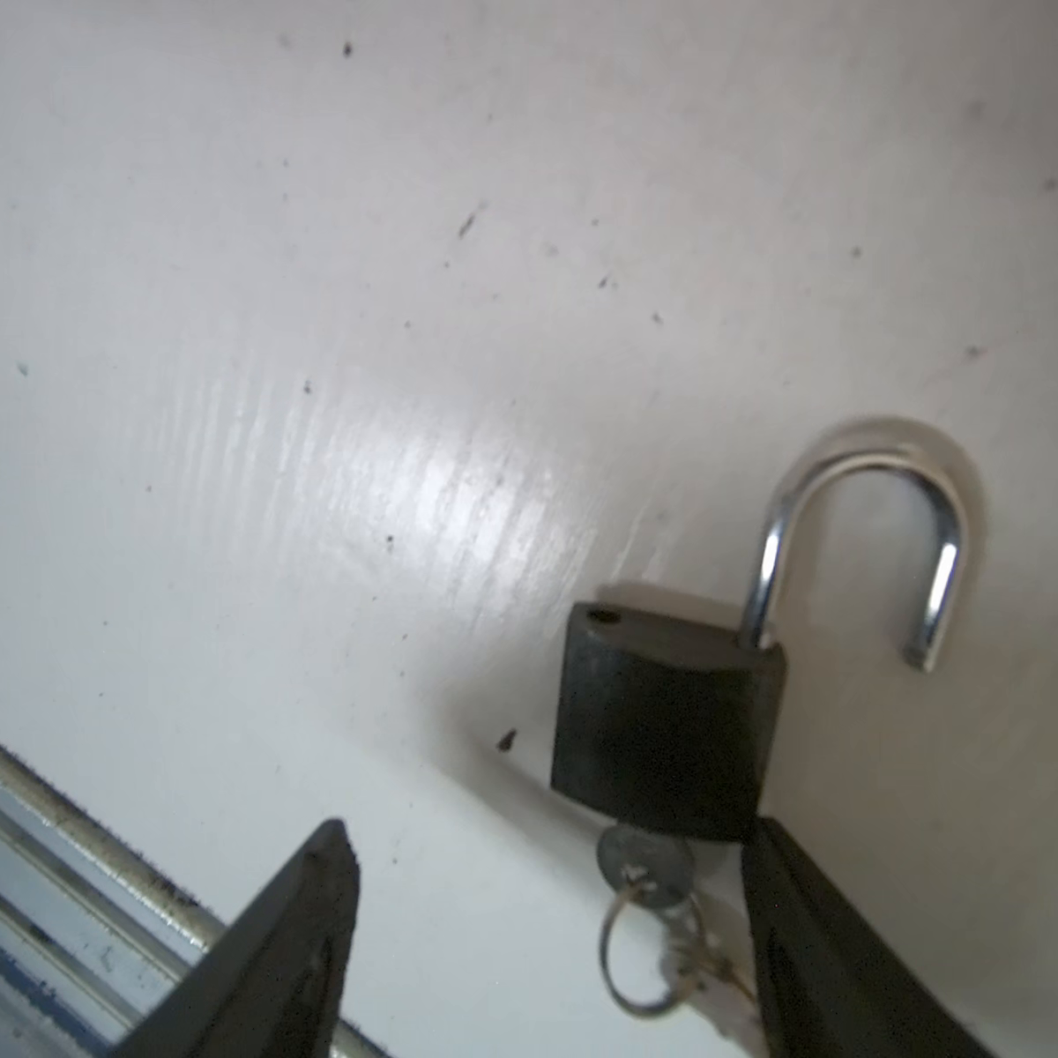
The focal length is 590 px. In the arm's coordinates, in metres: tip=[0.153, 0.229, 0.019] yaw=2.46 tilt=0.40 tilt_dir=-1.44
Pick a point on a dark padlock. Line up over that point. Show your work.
Dark padlock: at (666, 689)
Spot straight below the gripper: (566, 795)
Offset right in the picture ≈ 0.019 m
Offset up in the picture ≈ 0.028 m
Picture right, in the arm's axes = (cos(yaw), sin(yaw)) = (cos(2.46), sin(2.46)) = (-0.777, 0.630)
Picture up, in the arm's axes = (-sin(yaw), cos(yaw)) = (-0.630, -0.777)
Move = offset right * picture right + offset up * picture up = 0.019 * (-0.777, 0.630) + 0.028 * (-0.630, -0.777) = (-0.032, -0.010) m
Target = tip + move = (0.153, 0.229) + (-0.032, -0.010) = (0.121, 0.219) m
Length of the move = sqrt((-0.032)^2 + (-0.010)^2) = 0.034 m
Lined up to begin with (within 0.02 m)? 0.034 >= 0.02, so no
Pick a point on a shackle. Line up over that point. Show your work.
Shackle: at (902, 460)
Spot straight below the gripper: (566, 795)
Offset right in the picture ≈ 0.048 m
Offset up in the picture ≈ 0.058 m
Picture right, in the arm's axes = (cos(yaw), sin(yaw)) = (cos(2.46), sin(2.46)) = (-0.777, 0.630)
Picture up, in the arm's axes = (-sin(yaw), cos(yaw)) = (-0.630, -0.777)
Move = offset right * picture right + offset up * picture up = 0.048 * (-0.777, 0.630) + 0.058 * (-0.630, -0.777) = (-0.074, -0.015) m
Target = tip + move = (0.153, 0.229) + (-0.074, -0.015) = (0.079, 0.214) m
Length of the move = sqrt((-0.074)^2 + (-0.015)^2) = 0.076 m
Lined up to begin with (within 0.02 m)? 0.076 >= 0.02, so no
